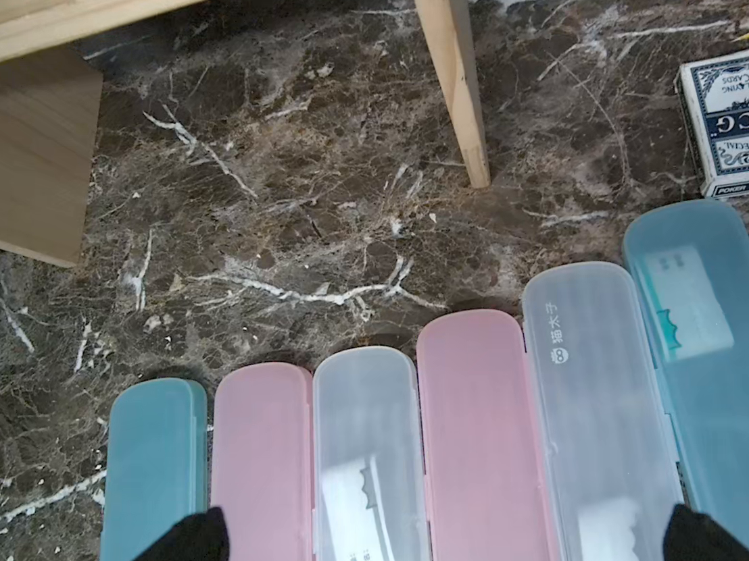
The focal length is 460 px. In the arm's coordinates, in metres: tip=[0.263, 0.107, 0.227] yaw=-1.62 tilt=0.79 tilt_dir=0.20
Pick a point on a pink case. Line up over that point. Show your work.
Pink case: pixel (484, 484)
Going straight down, the gripper lands at: (521, 458)
Offset right in the picture: about -0.023 m
Offset up in the picture: about -0.015 m
Picture right, in the arm's axes = (cos(yaw), sin(yaw)) = (cos(-1.62), sin(-1.62)) = (-0.049, -0.999)
Picture up, in the arm's axes = (-sin(yaw), cos(yaw)) = (0.999, -0.049)
Move = offset right * picture right + offset up * picture up = -0.023 * (-0.049, -0.999) + (-0.015) * (0.999, -0.049) = (-0.014, 0.024) m
New position = tip + move = (0.263, 0.107) + (-0.014, 0.024) = (0.249, 0.131) m
Distance to move = sqrt((-0.014)^2 + 0.024^2) = 0.028 m
Lined up to begin with (within 0.02 m)? 0.028 >= 0.02, so no
